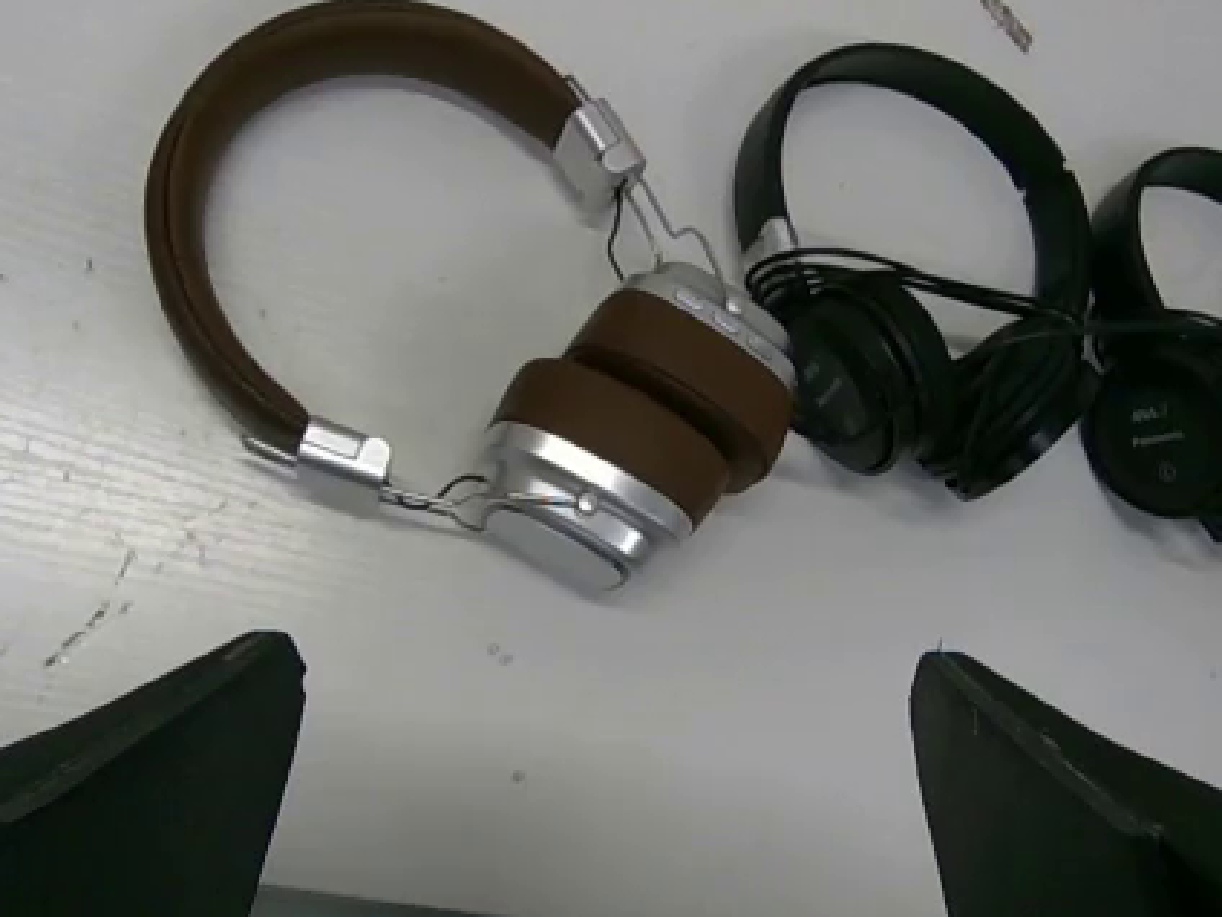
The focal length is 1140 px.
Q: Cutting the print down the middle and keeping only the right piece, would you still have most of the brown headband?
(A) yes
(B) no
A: (B)
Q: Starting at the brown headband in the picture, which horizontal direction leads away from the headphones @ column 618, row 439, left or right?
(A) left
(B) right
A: (A)
